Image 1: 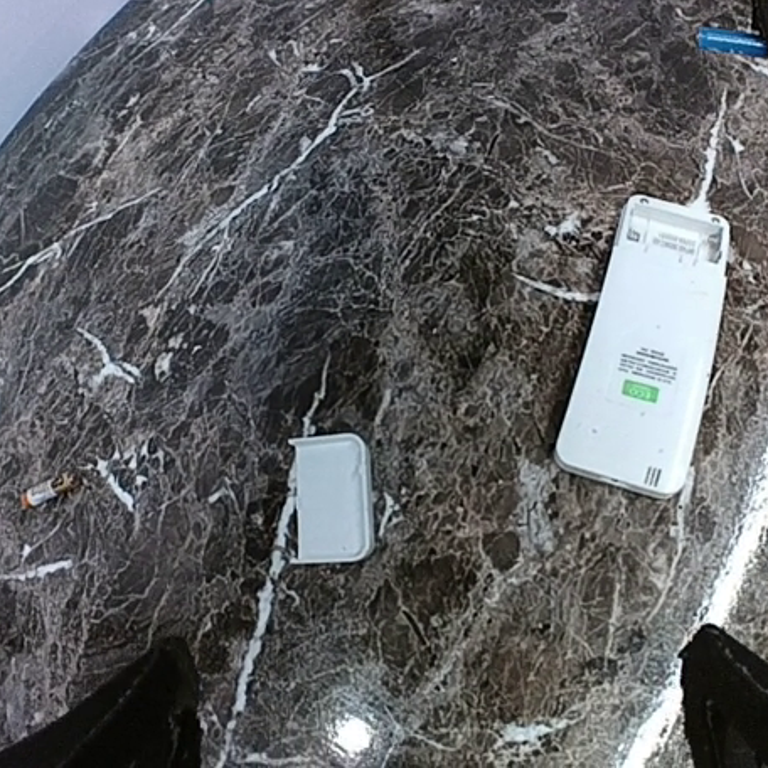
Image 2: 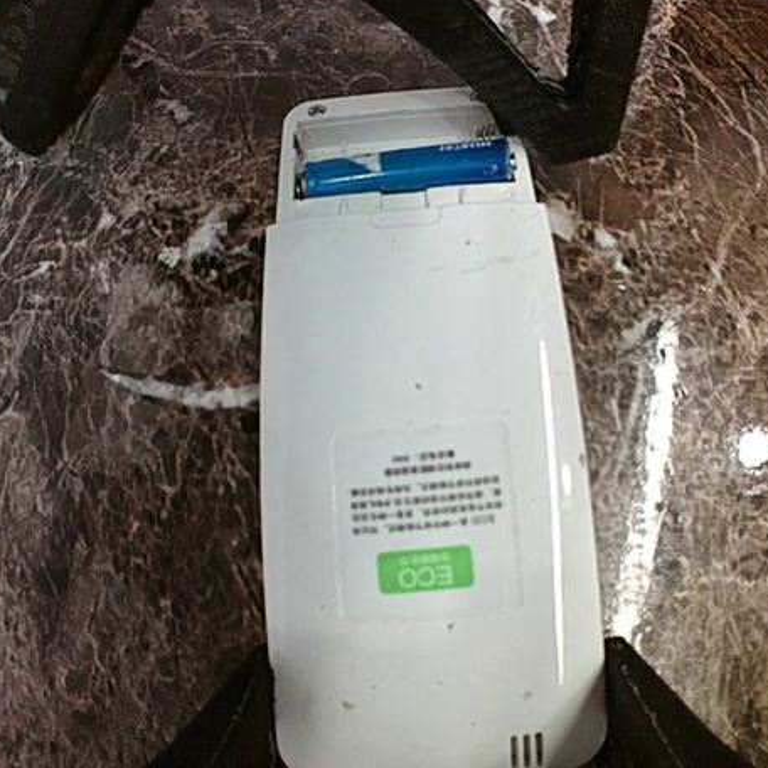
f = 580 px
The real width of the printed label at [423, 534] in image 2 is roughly 28 mm.
